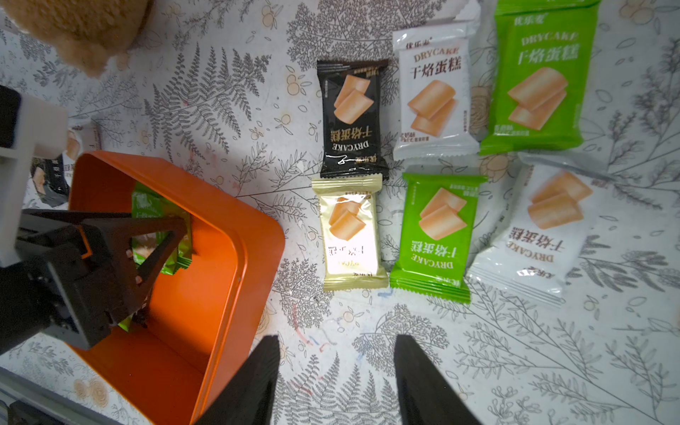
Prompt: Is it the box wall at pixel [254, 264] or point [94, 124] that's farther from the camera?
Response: I'd go with point [94, 124].

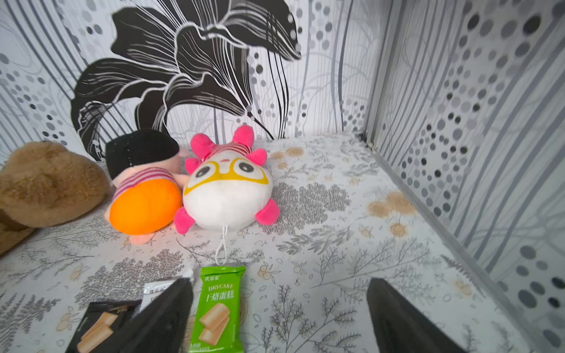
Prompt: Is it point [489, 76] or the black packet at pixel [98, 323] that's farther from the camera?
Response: I'd go with point [489, 76].

